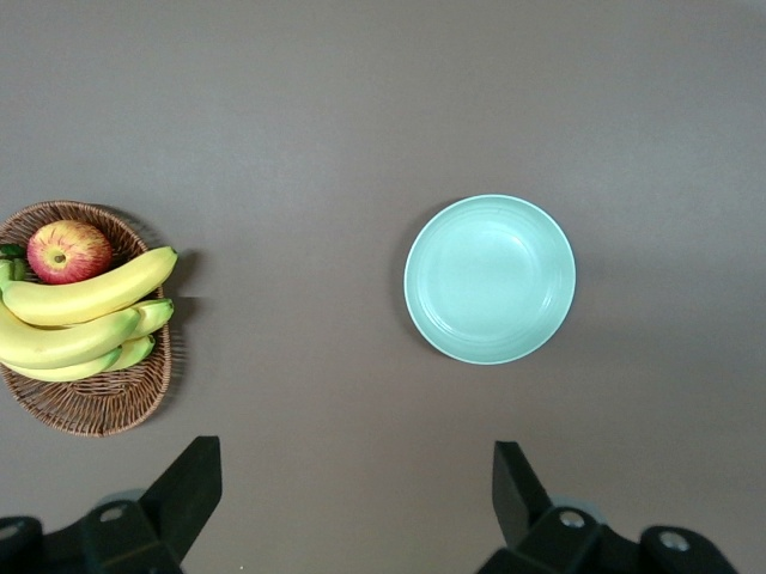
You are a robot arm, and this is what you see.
In the end effector's own frame, reaching the mint-green plate at x=491, y=263 takes a move of 13.4 cm to the right, 6.2 cm up and 39.7 cm forward.
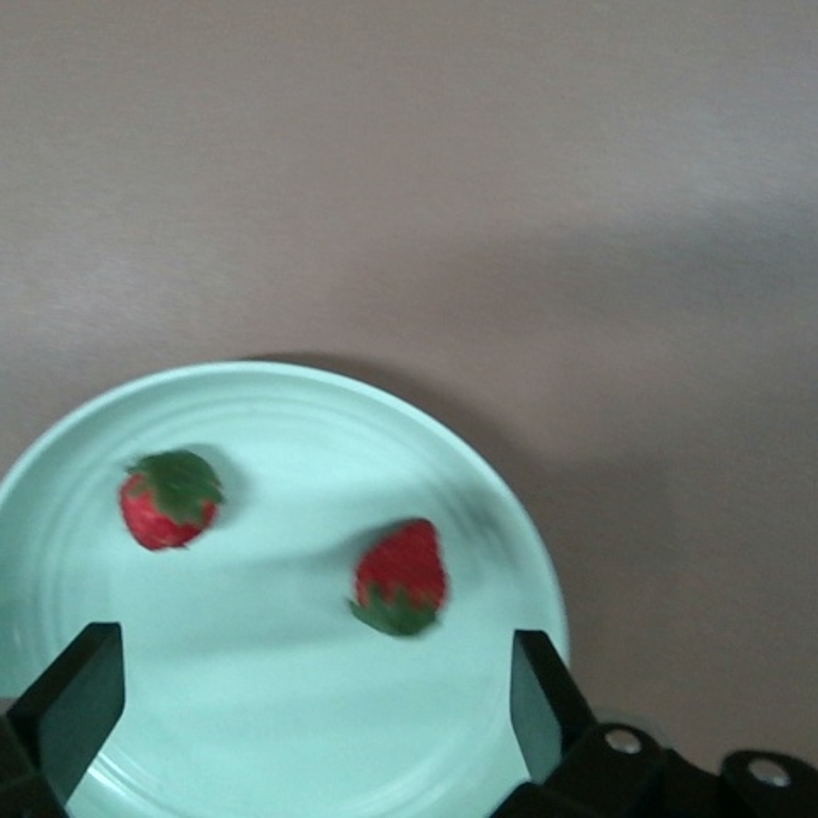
In the end effector's own frame, reaching the pale mint plate at x=273, y=708 takes a move of 2.2 cm to the left, 5.2 cm down and 7.5 cm forward.
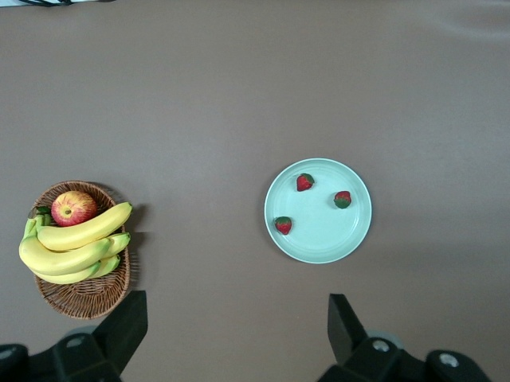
In the end effector's own frame, reaching the strawberry at x=305, y=181 takes a move of 9.8 cm to the right, 5.1 cm up and 41.2 cm forward.
